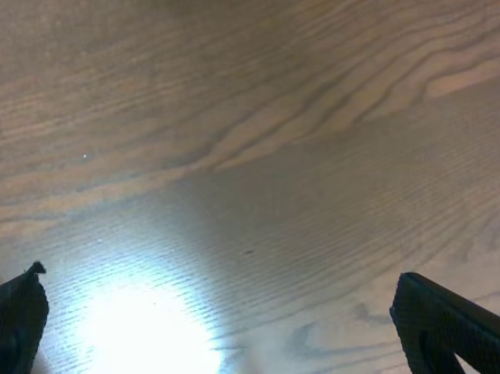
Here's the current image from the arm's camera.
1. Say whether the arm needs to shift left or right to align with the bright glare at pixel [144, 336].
left
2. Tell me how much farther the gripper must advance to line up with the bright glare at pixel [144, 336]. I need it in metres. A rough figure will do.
0.18
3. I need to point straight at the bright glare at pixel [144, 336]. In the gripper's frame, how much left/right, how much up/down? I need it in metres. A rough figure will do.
left: 0.07; down: 0.22
